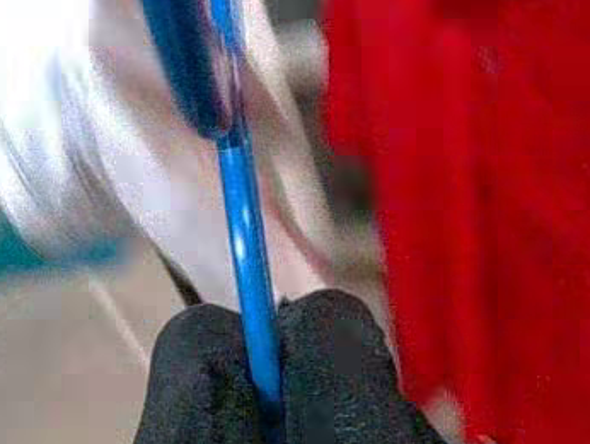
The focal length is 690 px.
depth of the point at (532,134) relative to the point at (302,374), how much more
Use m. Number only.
0.366
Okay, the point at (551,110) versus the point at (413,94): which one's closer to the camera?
point at (551,110)
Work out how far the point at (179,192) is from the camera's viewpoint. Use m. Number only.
0.455
